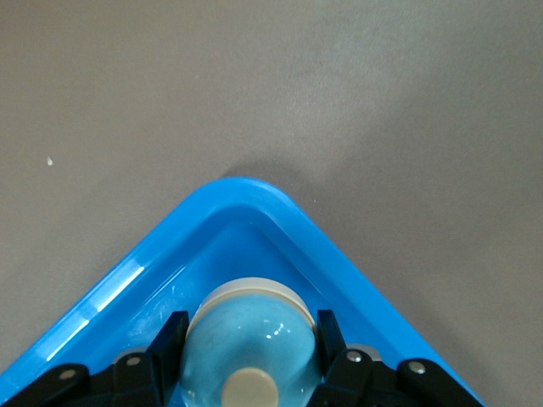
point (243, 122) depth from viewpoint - 19 cm
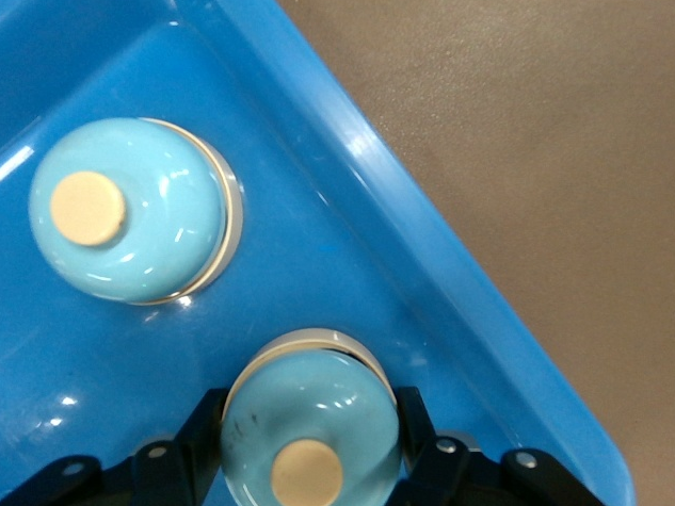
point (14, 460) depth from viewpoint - 16 cm
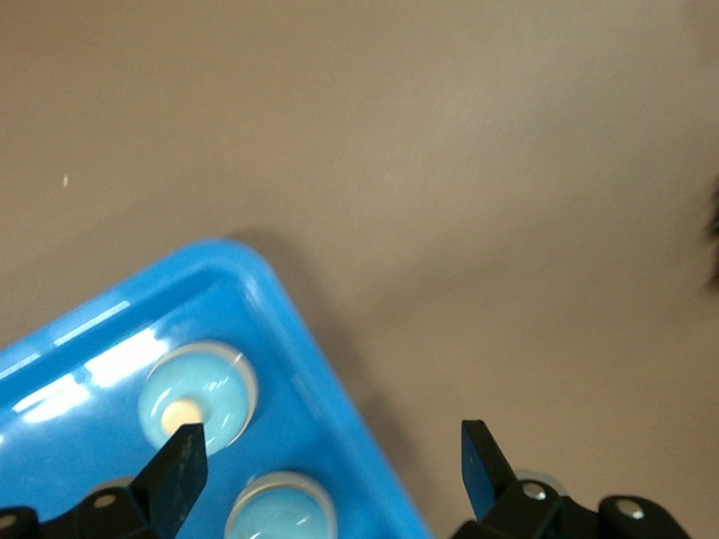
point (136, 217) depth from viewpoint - 26 cm
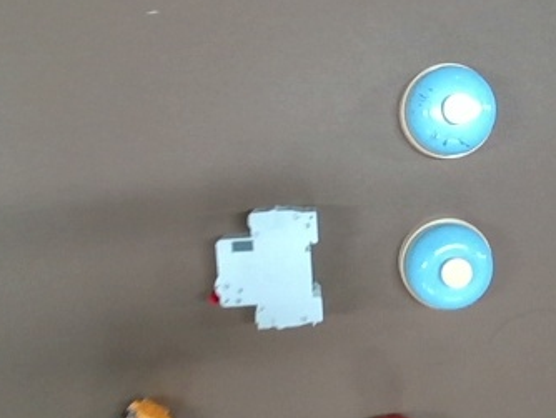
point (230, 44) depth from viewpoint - 44 cm
